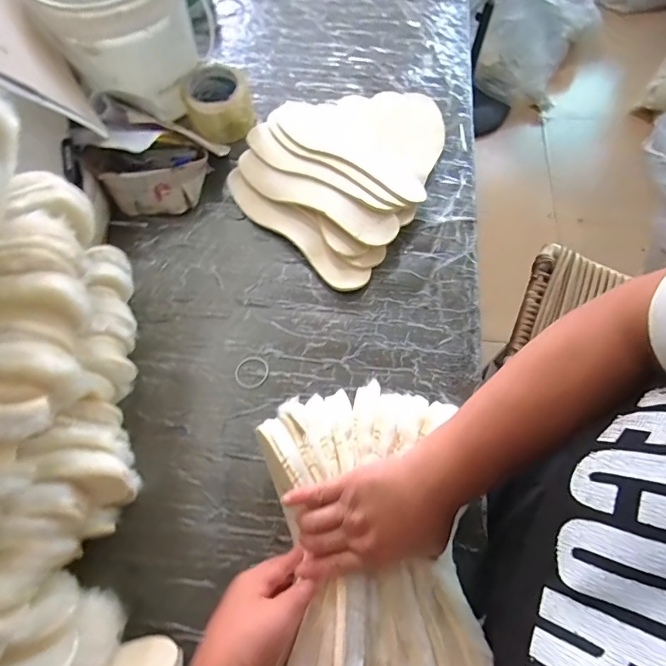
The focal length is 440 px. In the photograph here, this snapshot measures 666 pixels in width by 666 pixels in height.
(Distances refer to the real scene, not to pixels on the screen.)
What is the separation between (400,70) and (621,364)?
2.211 feet

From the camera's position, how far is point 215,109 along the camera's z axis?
2.151 ft

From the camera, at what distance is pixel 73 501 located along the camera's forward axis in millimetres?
386

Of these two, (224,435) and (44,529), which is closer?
(44,529)

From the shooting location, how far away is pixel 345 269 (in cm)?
60.8

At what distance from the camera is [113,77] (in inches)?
24.06

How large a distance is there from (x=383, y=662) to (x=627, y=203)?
185.3 cm

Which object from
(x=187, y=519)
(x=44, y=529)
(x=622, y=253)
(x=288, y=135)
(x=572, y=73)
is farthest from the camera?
(x=572, y=73)

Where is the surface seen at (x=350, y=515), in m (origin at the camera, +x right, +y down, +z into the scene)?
(0.016, 0.159, 0.383)

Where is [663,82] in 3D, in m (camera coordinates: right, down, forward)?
(1.312, -0.996, 1.740)

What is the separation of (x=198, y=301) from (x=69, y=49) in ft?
1.23

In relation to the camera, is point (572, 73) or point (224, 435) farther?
point (572, 73)

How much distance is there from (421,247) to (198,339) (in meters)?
0.33

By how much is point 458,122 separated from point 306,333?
0.45 metres

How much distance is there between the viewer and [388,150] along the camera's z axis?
2.140ft

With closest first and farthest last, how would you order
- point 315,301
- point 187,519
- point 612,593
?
point 612,593 < point 187,519 < point 315,301

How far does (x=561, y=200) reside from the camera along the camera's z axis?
167.7 cm

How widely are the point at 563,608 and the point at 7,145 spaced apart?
20.14 inches

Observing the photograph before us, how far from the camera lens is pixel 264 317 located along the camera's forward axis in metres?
0.59

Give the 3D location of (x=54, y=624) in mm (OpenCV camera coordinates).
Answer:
(-228, 238, 359)

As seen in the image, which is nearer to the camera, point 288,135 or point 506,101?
point 288,135

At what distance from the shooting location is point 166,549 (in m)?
0.48

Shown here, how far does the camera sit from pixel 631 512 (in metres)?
0.21
